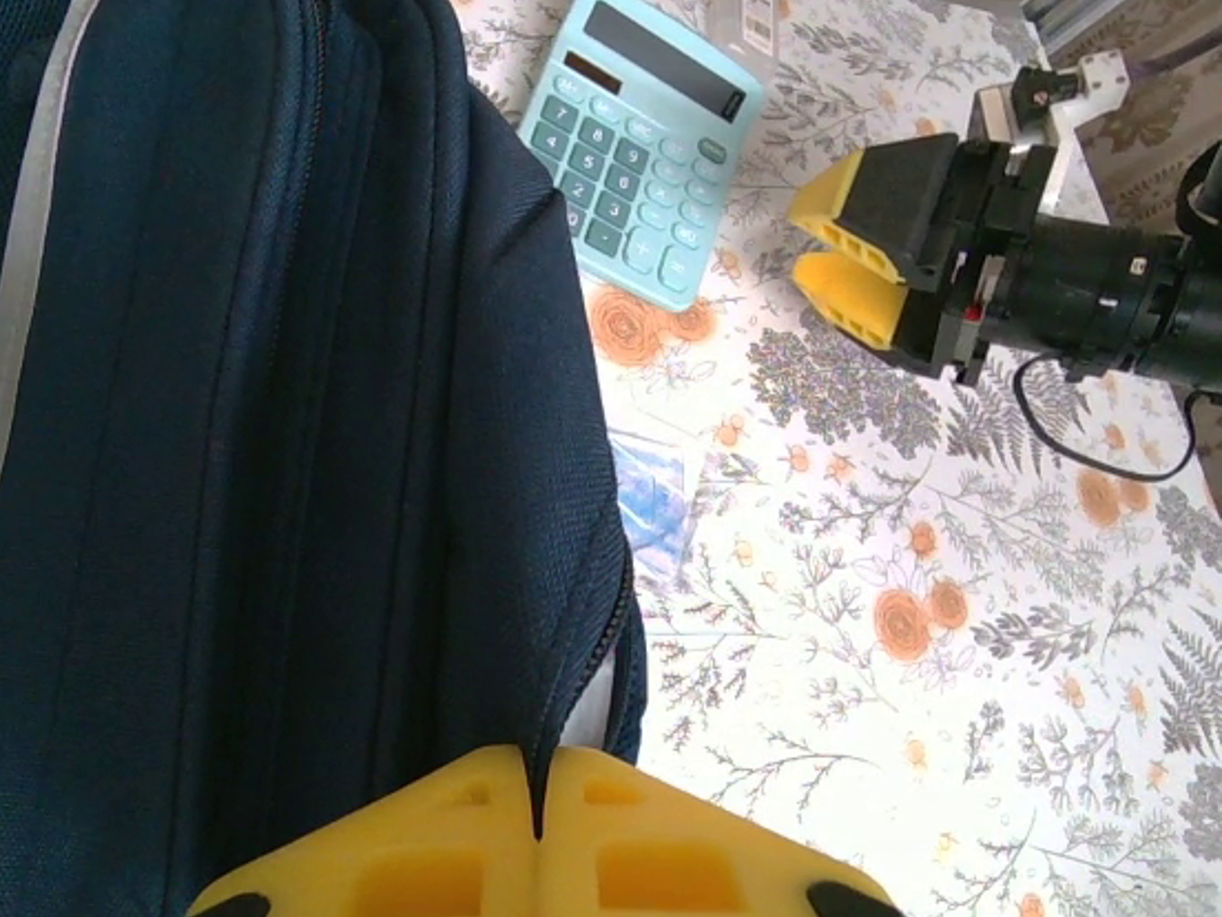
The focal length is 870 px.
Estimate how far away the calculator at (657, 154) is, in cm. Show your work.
Actual span ≈ 11.7 cm
Opposite edges: (531, 99), (728, 185)
Span in pixels = √((728 − 531)² + (185 − 99)²) = 215 px
Depth = focal length × actual span ÷ span in pixels = 870 × 11.7 ÷ 215 = 47.3 cm
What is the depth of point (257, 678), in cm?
11.9
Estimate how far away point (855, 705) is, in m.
0.438
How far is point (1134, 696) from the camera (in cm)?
53.0
